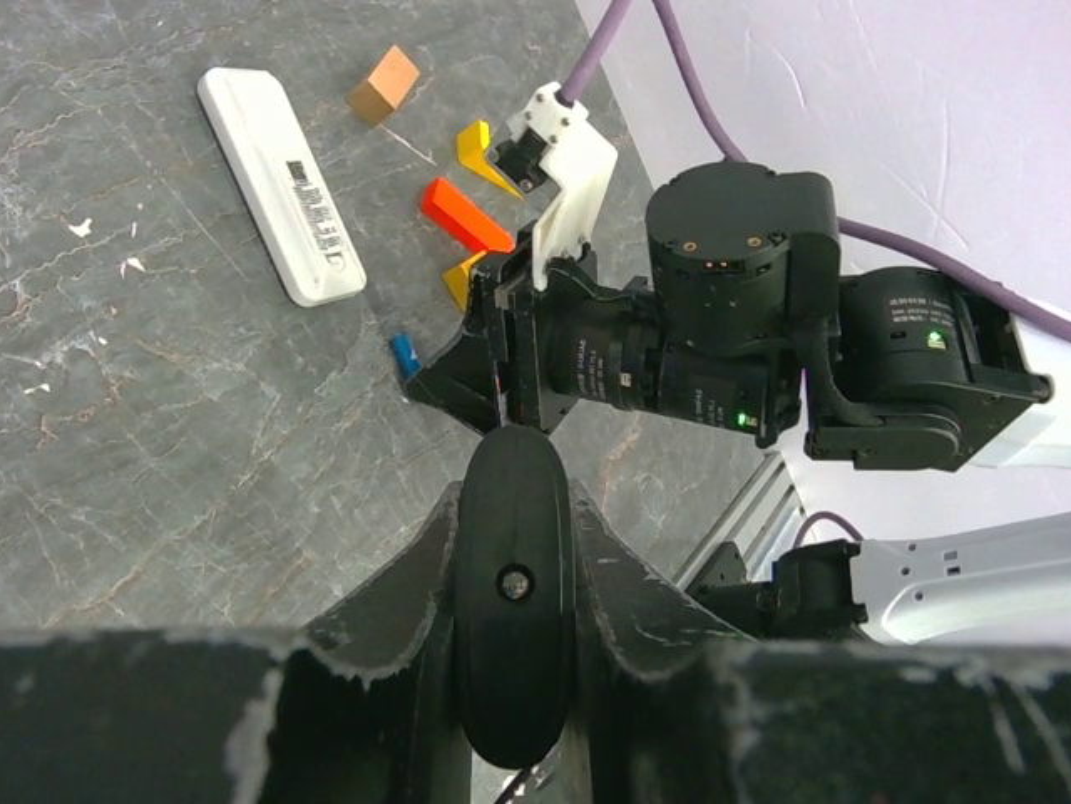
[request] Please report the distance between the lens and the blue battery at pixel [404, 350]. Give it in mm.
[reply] It's 432 mm away.
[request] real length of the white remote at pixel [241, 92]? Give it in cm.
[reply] Somewhere around 13.1 cm.
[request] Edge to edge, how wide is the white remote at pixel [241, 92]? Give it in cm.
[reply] My estimate is 4.4 cm.
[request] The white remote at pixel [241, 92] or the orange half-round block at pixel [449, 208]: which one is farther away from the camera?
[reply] The orange half-round block is the farther one.
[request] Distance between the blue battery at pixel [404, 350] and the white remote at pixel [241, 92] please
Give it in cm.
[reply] About 16.2 cm, straight-line.
